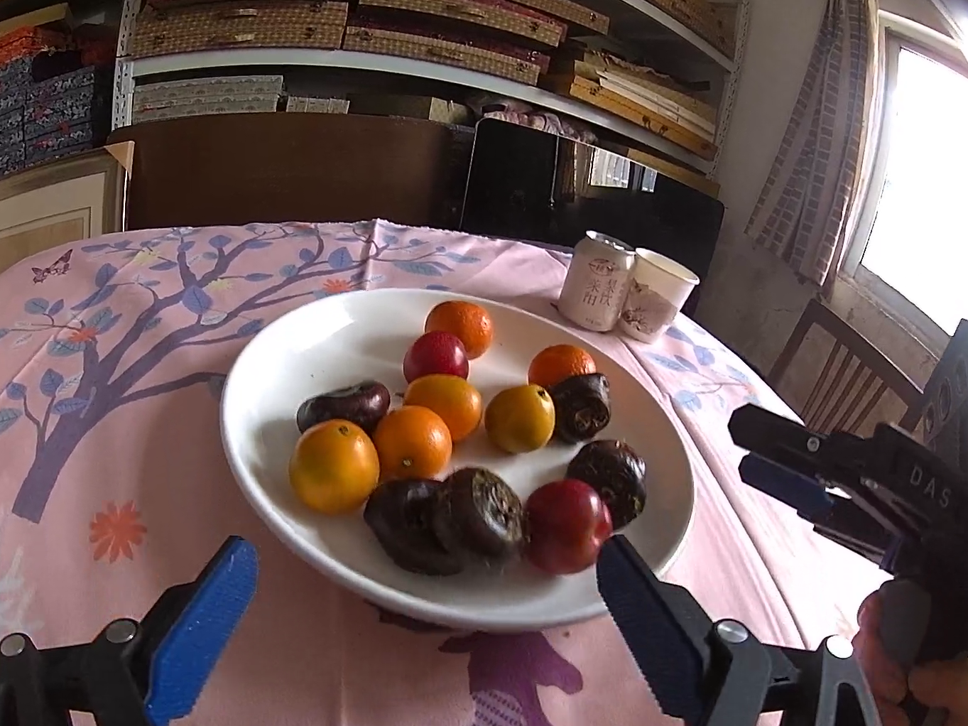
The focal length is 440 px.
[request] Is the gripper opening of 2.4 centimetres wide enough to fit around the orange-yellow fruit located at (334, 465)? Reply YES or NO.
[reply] NO.
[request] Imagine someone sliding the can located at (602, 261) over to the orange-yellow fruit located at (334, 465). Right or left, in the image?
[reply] Left.
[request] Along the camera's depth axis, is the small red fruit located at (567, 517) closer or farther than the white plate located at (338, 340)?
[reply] Closer.
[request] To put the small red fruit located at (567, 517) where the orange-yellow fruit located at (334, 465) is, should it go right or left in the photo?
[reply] Left.
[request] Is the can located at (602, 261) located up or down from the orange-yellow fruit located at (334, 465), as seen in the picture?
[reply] Up.
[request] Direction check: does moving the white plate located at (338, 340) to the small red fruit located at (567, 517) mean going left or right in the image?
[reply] Right.
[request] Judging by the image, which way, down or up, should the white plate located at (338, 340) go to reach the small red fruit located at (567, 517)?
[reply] Down.
